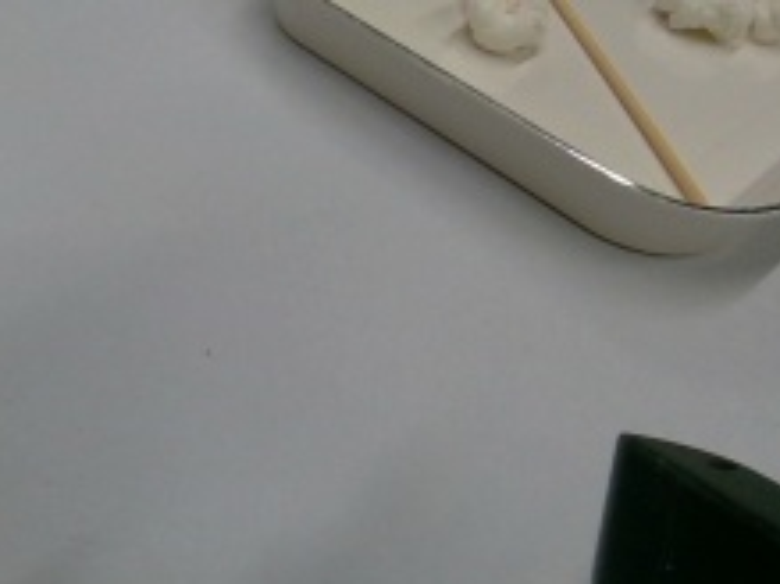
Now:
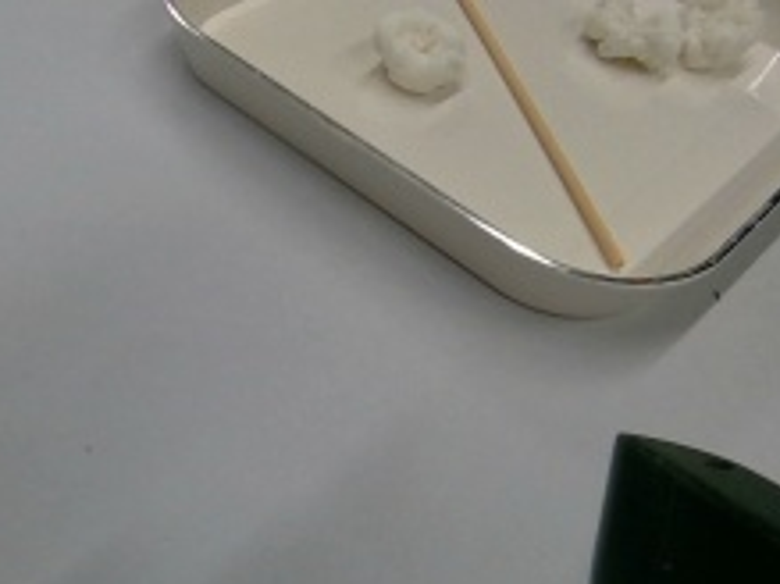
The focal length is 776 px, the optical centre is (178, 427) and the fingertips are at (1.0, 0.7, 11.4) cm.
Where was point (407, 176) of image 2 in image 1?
[504, 112]
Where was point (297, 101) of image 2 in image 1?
[394, 44]
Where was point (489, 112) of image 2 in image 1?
[568, 72]
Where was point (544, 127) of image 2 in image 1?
[623, 87]
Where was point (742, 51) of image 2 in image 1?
out of view
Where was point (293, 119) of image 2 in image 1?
[389, 64]
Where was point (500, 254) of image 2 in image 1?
[596, 186]
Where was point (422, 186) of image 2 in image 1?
[518, 121]
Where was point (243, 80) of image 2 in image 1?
[340, 27]
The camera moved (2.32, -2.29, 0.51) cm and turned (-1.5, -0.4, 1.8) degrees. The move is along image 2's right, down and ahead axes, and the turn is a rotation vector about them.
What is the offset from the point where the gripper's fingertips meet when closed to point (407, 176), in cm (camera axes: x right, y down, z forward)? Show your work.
Match in image 1: (504, 112)
Lens distortion: small
Corrected for the turn = (504, 112) rotated by (1.5, 0.4, -1.8) degrees = (504, 77)
Parallax in y = 77 - 176 = -99 px
Pixels from centre = 77 - 427 = -350 px
Depth = (focal length * move down - pixels from centre * move ahead) / parallax = (776 * (-2.29) - (-350) * 0.51) / (-99) = (-1777.04 - (-178.5)) / (-99) = -1598.54 / (-99) = 16.1 cm
Right of the camera = (x - centre x) * depth / focal length = (407 - 178) * 16.1 / 776 = 4.8 cm
Down from the camera = (y - centre y) * depth / focal length = (176 - 427) * 16.1 / 776 = -5.2 cm
From the fingertips = (right, down, depth) - fingertips = (4.8, -5.2, 16.1) - (1.0, 0.7, 11.4) = (3.8, -5.9, 4.7) cm
Between the fingers? no
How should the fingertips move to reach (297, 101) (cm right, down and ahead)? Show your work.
Match in image 1: (394, 44)
Lens distortion: small
Corrected for the turn = (394, 44) rotated by (1.5, 0.4, -1.8) degrees = (390, 11)
Parallax in x = 390 - 297 = 93 px
Pixels from centre = 390 - 178 = 212 px
Depth = (focal length * move right - pixels from centre * move ahead) / parallax = (776 * 2.32 - 212 * 0.51) / 93 = (1800.32 - 108.12) / 93 = 1692.2 / 93 = 18.2 cm
Right of the camera = (x - centre x) * depth / focal length = (297 - 178) * 18.2 / 776 = 2.8 cm
Down from the camera = (y - centre y) * depth / focal length = (101 - 427) * 18.2 / 776 = -7.6 cm
From the fingertips = (right, down, depth) - fingertips = (2.8, -7.6, 18.2) - (1.0, 0.7, 11.4) = (1.8, -8.3, 6.8) cm
Between the fingers? no
